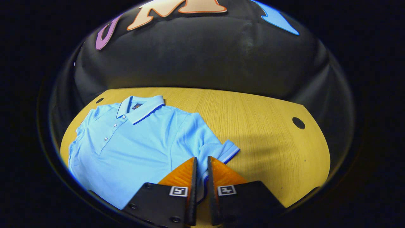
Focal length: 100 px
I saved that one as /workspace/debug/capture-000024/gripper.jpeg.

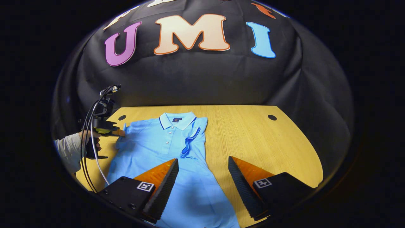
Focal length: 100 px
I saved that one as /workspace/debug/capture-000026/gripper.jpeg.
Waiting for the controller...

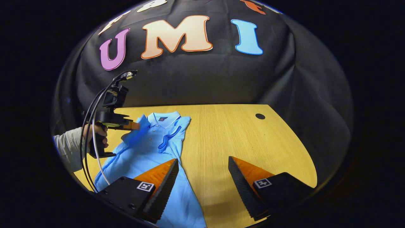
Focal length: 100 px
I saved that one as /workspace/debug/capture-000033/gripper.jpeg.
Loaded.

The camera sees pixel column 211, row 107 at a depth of 56 cm.
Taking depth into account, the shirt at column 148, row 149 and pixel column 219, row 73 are 49 cm apart.
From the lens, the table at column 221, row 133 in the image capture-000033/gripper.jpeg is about 38 cm away.
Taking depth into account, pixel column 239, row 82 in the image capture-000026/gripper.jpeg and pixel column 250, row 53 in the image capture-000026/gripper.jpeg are 19 cm apart.
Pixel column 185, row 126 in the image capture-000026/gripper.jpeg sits 41 cm from the camera.
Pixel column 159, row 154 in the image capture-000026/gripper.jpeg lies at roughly 28 cm from the camera.
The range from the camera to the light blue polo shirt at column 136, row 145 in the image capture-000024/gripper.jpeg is 16 cm.
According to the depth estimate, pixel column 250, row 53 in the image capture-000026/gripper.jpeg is 36 cm from the camera.
